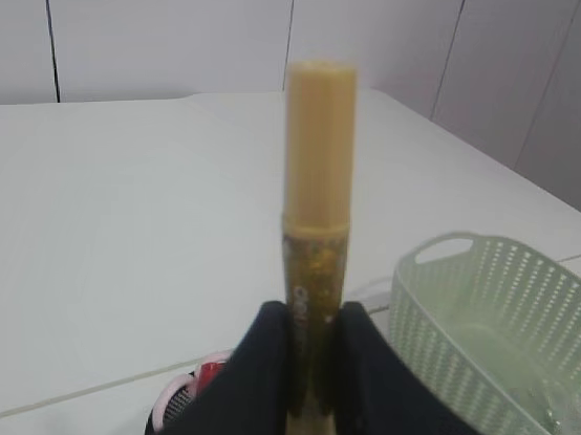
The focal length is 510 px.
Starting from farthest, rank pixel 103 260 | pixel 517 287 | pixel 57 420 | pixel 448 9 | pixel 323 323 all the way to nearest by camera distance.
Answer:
pixel 448 9
pixel 103 260
pixel 517 287
pixel 57 420
pixel 323 323

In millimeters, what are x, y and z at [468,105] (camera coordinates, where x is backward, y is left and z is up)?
(-1226, -426, 269)

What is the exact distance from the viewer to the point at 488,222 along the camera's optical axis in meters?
0.672

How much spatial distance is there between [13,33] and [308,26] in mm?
492

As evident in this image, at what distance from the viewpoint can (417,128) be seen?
0.932m

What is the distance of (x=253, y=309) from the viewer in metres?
0.483

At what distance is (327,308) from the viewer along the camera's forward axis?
0.105 m

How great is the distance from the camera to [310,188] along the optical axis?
0.096 meters

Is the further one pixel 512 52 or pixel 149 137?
pixel 512 52

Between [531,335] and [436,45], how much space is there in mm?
801

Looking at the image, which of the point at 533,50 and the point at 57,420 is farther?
the point at 533,50

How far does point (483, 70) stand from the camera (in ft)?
3.896

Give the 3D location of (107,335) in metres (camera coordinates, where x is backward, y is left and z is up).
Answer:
(-0.435, 0.150, -0.097)

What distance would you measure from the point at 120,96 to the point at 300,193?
883mm

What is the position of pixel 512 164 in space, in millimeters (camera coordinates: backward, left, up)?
(-1412, -611, 147)

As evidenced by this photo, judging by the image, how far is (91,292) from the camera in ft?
1.560

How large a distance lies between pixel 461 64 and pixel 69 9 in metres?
0.808

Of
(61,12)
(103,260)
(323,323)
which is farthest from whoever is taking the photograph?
(61,12)

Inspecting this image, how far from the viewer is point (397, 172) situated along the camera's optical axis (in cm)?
76.6

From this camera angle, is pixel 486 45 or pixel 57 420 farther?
pixel 486 45

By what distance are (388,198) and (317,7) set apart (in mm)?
454

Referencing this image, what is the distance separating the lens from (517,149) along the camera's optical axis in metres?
1.377

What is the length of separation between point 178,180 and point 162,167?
4.3cm
